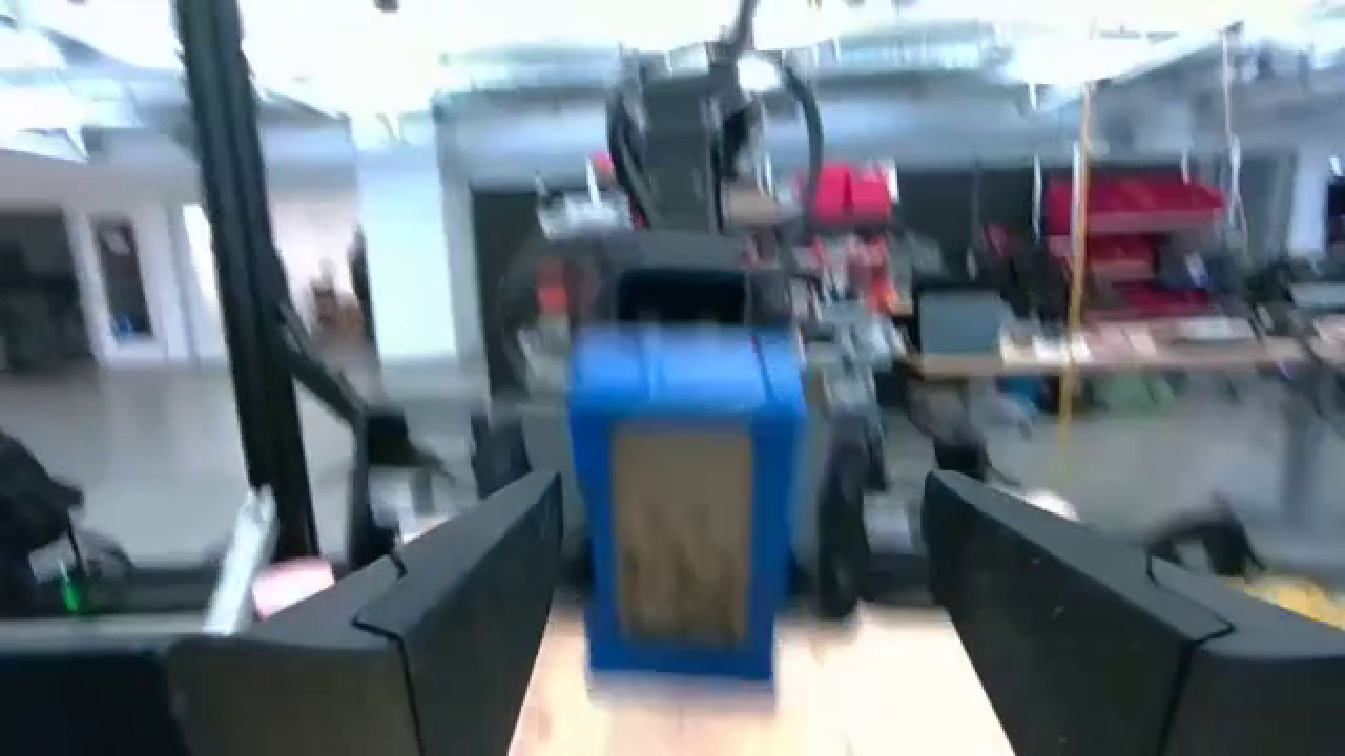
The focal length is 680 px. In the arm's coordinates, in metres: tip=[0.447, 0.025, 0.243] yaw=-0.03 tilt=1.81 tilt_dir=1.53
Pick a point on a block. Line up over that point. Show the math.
Block: pixel (684, 505)
Going straight down, the gripper lands at: (741, 519)
Offset right in the picture ≈ -0.009 m
Offset up in the picture ≈ -0.003 m
Picture right, in the arm's axes = (cos(yaw), sin(yaw)) = (cos(-0.03), sin(-0.03)) = (1.000, -0.030)
Picture up, in the arm's axes = (-sin(yaw), cos(yaw)) = (0.030, 1.000)
Move = offset right * picture right + offset up * picture up = -0.009 * (1.000, -0.030) + (-0.003) * (0.030, 1.000) = (-0.009, -0.003) m
New position = tip + move = (0.447, 0.025) + (-0.009, -0.003) = (0.438, 0.022) m
Length of the move = sqrt((-0.009)^2 + (-0.003)^2) = 0.009 m
Lined up before the move (within 0.02 m)? 0.009 < 0.02, so yes
